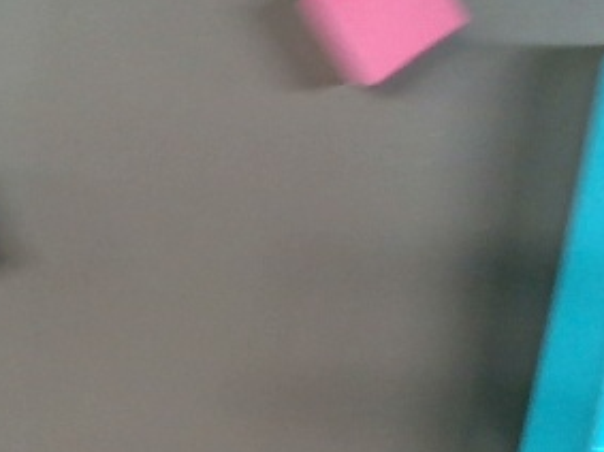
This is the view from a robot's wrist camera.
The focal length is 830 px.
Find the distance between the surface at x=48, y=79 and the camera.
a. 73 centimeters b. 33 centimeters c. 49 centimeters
c. 49 centimeters
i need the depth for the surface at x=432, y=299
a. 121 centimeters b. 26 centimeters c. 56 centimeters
c. 56 centimeters
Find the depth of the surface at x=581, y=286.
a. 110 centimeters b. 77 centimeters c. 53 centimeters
c. 53 centimeters
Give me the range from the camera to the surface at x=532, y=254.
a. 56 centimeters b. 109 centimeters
a. 56 centimeters
